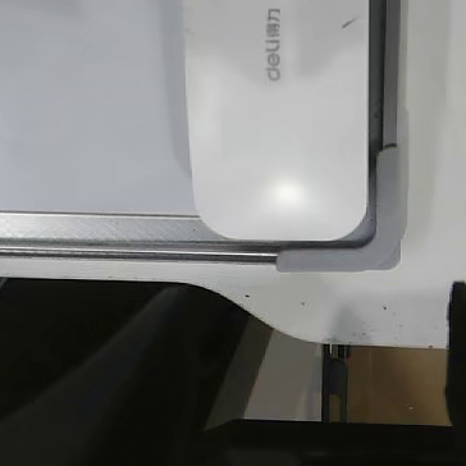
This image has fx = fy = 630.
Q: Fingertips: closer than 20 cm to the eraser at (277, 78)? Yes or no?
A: Yes.
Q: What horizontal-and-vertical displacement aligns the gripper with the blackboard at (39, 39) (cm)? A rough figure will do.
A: Go 10 cm to the left and 3 cm up.
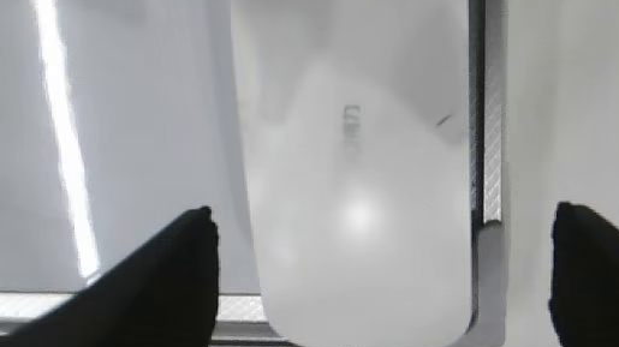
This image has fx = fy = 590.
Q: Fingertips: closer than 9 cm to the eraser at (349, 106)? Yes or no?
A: Yes.
